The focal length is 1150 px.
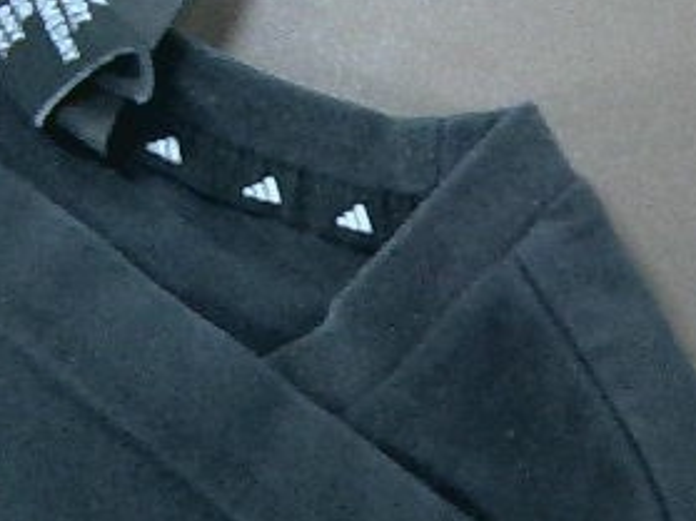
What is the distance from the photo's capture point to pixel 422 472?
18.2cm

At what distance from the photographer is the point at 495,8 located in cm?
20.0

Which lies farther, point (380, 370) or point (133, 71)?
point (133, 71)

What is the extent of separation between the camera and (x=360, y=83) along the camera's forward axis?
20.4 cm

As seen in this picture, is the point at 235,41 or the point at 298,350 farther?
the point at 235,41

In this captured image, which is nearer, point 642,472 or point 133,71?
point 642,472

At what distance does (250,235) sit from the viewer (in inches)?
8.02

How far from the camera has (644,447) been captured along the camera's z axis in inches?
6.82

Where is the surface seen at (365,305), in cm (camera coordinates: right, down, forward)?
(0.3, 0.7, 18.8)

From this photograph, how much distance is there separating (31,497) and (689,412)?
0.343ft

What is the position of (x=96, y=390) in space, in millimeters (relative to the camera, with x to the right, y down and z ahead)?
(-40, 21, 193)

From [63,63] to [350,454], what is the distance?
0.279 ft

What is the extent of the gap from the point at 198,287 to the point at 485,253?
0.051 metres

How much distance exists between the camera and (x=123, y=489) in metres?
0.188

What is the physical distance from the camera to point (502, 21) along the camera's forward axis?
0.655ft

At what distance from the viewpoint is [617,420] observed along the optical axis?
0.175m

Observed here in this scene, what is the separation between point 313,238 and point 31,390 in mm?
52

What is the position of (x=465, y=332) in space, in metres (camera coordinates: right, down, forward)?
(0.019, 0.012, 0.184)

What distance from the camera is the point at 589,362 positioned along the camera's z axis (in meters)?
0.178

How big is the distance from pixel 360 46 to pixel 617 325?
68 millimetres

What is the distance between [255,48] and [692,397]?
0.098 meters
